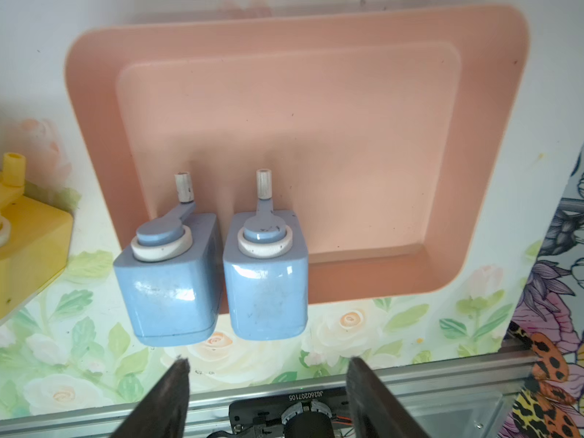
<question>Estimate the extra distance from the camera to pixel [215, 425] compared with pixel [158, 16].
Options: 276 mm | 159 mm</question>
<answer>159 mm</answer>
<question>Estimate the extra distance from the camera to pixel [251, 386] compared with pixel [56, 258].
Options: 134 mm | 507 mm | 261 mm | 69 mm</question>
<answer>134 mm</answer>
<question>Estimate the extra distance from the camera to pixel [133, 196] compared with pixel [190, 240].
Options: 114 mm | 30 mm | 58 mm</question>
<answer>30 mm</answer>
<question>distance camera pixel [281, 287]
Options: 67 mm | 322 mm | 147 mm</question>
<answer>147 mm</answer>
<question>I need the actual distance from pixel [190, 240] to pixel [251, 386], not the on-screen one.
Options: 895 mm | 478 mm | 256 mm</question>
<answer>256 mm</answer>
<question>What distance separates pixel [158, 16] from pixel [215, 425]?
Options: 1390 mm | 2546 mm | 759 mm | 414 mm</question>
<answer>414 mm</answer>
